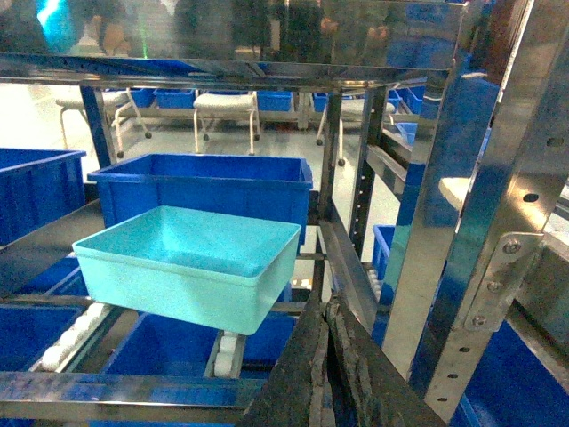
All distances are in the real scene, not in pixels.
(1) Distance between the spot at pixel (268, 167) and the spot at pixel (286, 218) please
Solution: 33.5 centimeters.
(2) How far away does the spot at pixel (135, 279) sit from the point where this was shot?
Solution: 54.9 centimeters.
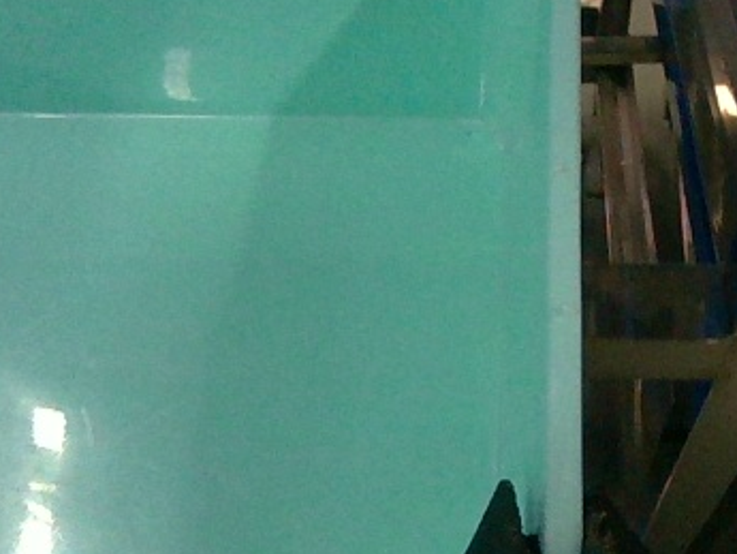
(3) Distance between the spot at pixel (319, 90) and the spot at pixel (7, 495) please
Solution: 12.1 centimeters.
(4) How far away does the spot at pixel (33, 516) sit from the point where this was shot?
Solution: 19.6 centimeters.
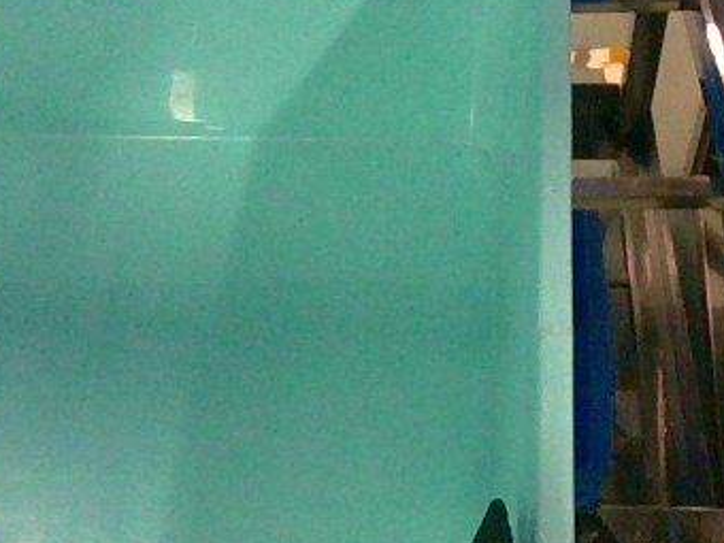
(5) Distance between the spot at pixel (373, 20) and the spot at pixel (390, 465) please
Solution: 10.3 centimeters.
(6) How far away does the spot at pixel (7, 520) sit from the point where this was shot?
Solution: 19.7 centimeters.
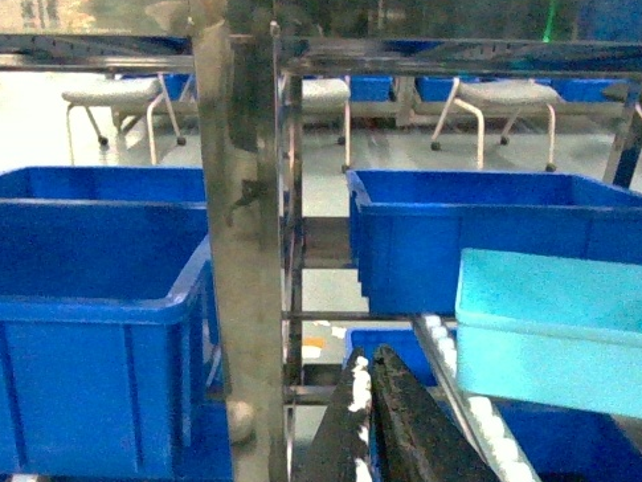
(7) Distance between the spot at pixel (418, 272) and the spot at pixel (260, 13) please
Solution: 62.0 centimeters.
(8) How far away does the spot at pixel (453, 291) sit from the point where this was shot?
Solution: 82.3 centimeters.
